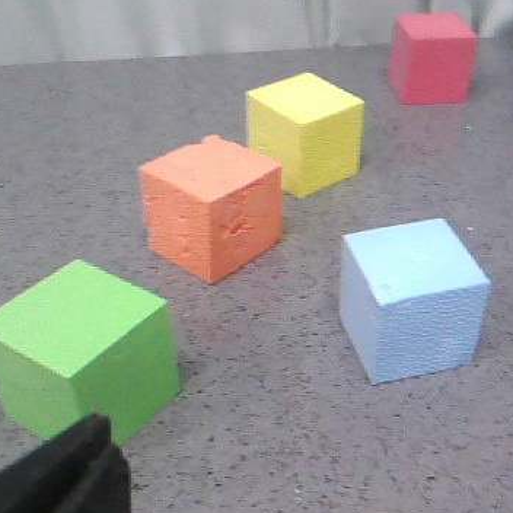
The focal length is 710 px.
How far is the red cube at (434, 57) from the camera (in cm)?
64.2
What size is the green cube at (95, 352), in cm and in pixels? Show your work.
True size ≈ 9.6 cm
Edges: (4, 410), (167, 307)
Size in the image = √((167 − 4)² + (410 − 307)²) = 193 px
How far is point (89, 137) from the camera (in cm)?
57.7
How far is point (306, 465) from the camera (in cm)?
34.2
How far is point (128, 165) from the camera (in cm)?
54.7
